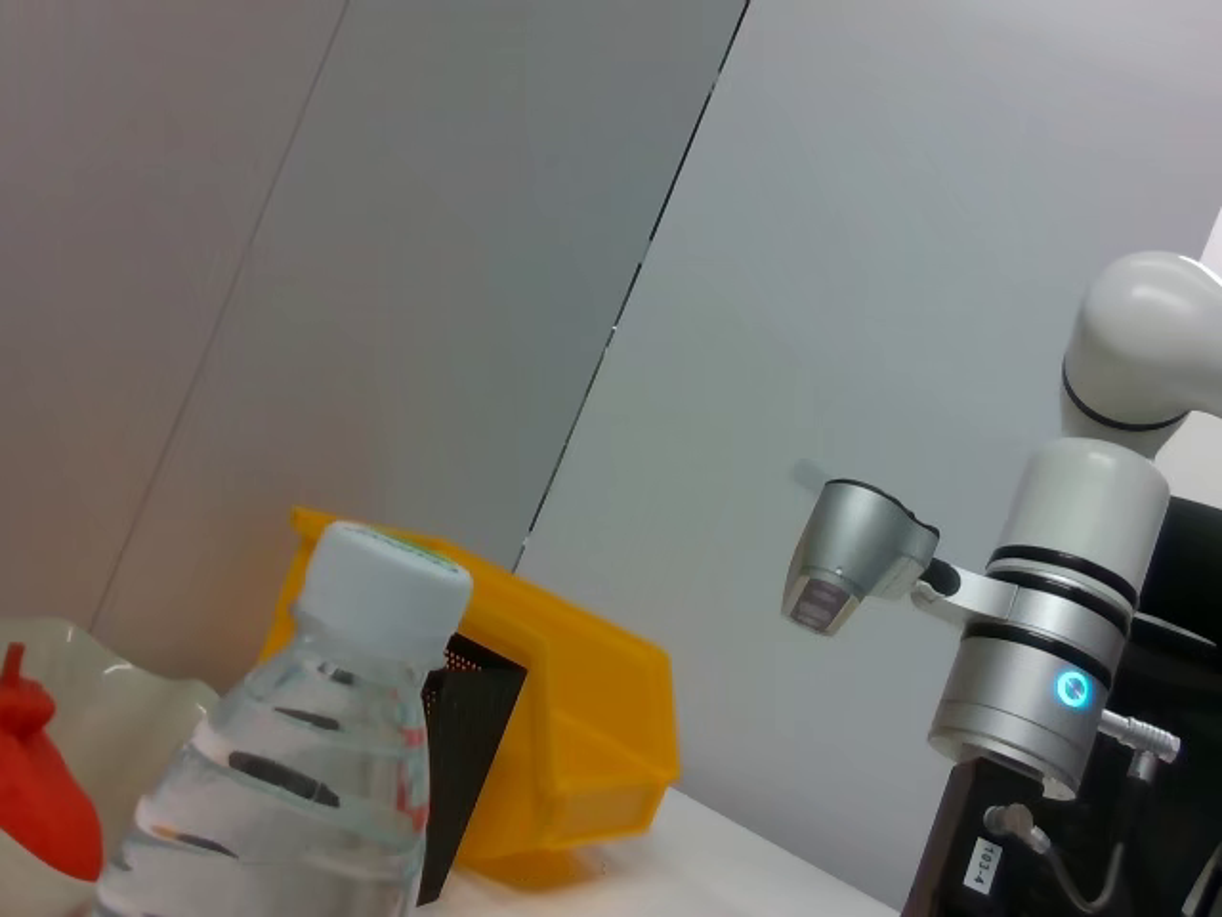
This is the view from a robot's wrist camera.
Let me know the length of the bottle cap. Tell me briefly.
It's 3 centimeters long.
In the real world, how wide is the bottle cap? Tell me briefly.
About 2 centimeters, judging by the image.
